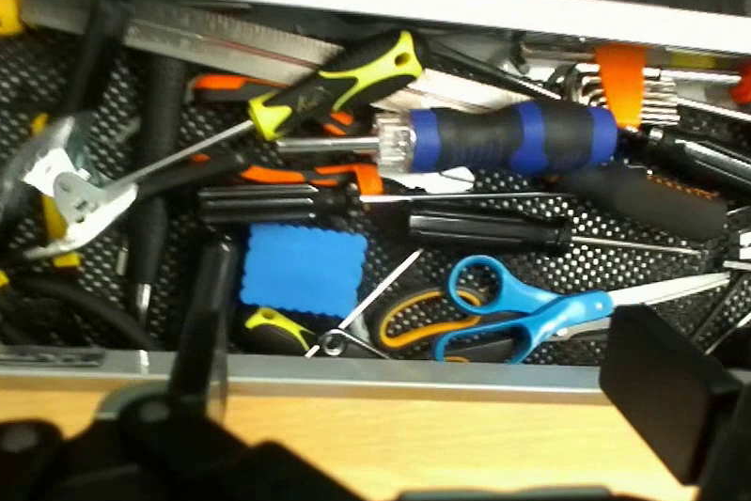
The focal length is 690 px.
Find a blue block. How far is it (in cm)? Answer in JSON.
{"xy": [305, 261], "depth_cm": 43.0}
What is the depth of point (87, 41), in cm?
37.0
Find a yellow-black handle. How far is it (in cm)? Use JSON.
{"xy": [376, 66], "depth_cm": 38.4}
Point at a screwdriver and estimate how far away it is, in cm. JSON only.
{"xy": [417, 132], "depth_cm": 39.4}
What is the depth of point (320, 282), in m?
0.434
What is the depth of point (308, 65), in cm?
39.8
